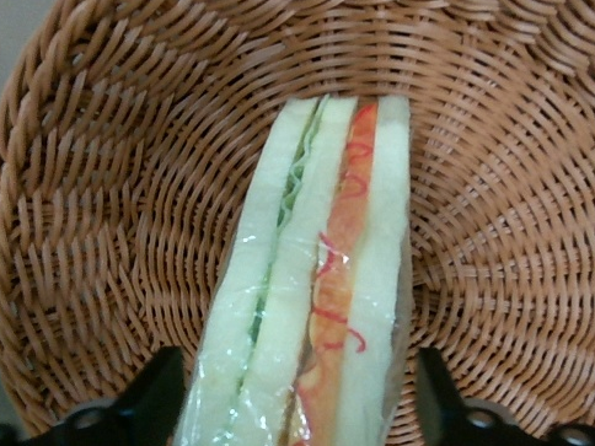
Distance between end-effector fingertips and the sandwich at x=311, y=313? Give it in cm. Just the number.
4.1
